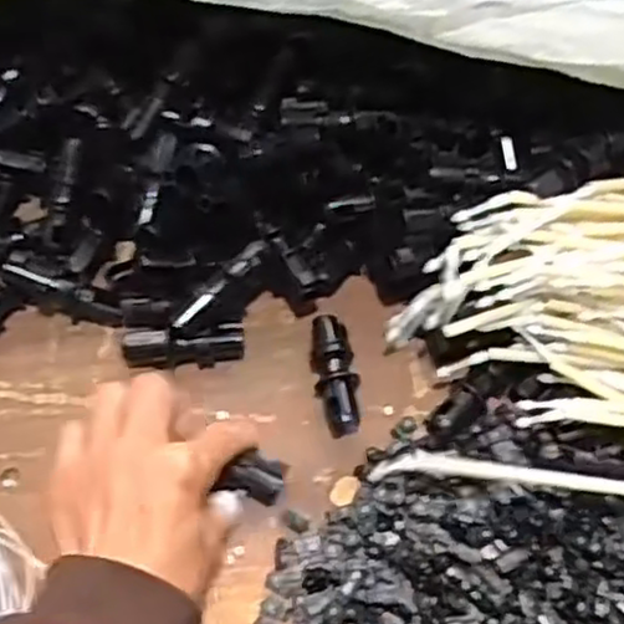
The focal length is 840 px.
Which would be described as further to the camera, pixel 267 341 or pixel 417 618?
pixel 267 341

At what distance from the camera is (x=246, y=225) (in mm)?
493

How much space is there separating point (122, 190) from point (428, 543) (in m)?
0.263

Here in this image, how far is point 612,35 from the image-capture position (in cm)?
40.4

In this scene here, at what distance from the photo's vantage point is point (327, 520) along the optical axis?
0.428m

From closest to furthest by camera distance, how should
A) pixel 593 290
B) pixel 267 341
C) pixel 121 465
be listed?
pixel 121 465, pixel 593 290, pixel 267 341

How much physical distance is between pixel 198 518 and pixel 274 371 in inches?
4.83

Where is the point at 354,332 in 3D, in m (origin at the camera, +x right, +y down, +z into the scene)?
(0.025, 0.012, 0.483)

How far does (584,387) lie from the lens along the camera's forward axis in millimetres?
429

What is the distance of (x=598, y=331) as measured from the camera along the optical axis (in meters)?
0.424

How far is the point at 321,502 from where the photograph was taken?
0.433 meters

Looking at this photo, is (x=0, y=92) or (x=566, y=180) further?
(x=0, y=92)

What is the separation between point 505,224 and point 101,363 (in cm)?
23.7

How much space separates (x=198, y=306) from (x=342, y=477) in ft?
0.390

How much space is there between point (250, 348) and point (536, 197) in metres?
0.179

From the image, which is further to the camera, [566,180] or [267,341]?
[267,341]

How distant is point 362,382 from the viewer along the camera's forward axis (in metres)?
0.468

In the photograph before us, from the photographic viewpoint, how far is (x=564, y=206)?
1.382 feet

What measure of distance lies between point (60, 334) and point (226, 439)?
0.144 meters

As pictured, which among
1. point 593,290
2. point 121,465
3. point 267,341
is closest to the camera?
point 121,465

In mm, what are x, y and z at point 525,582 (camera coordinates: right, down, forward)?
(105, 133, 404)

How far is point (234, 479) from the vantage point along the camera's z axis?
1.393 feet

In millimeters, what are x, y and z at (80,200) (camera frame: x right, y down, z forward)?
(-133, -64, 496)
